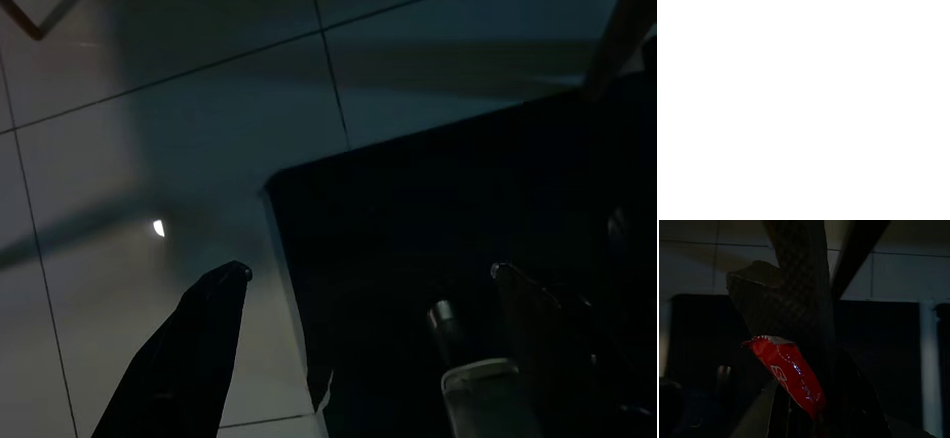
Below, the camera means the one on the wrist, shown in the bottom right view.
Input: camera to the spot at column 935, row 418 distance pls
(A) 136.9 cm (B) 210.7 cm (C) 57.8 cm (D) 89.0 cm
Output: C
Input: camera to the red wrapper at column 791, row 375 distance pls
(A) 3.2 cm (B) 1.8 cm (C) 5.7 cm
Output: C
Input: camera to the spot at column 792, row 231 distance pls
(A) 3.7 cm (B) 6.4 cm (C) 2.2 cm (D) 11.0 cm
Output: B
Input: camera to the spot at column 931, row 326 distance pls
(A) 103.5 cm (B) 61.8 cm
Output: B
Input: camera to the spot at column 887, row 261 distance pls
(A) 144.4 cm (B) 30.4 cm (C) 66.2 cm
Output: C
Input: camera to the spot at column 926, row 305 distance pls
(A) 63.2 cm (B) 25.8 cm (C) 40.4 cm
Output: A
